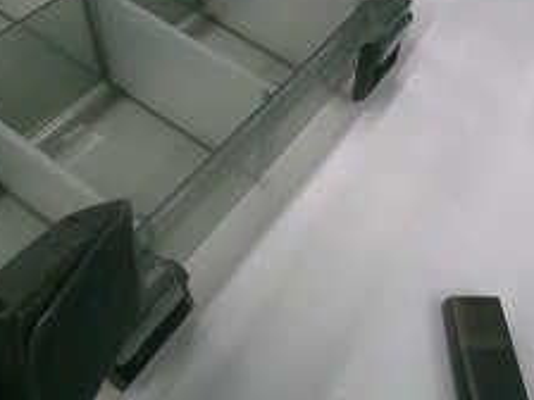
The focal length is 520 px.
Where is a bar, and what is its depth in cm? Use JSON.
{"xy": [494, 396], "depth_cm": 13.0}
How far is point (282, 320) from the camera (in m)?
0.14
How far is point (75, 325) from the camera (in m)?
0.07
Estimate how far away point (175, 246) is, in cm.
12.0
